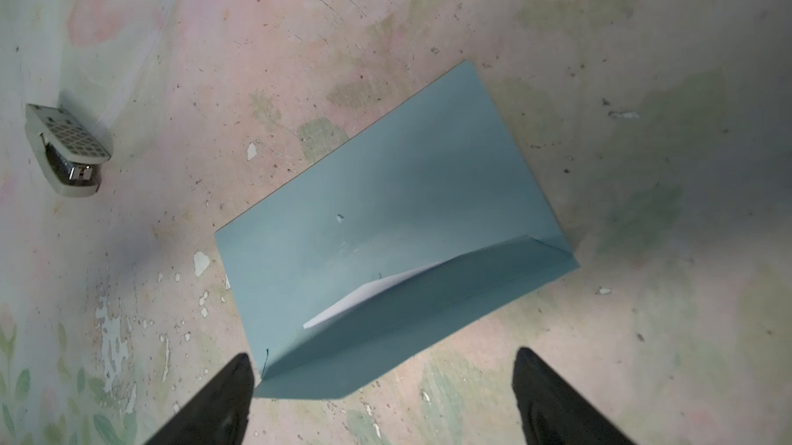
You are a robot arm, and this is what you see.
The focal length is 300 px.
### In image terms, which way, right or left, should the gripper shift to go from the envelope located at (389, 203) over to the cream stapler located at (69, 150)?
Left

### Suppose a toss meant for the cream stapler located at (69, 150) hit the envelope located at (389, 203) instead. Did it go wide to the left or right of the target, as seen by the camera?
Right

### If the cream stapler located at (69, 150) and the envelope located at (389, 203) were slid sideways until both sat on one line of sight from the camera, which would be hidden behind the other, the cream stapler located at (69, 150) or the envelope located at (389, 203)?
The cream stapler

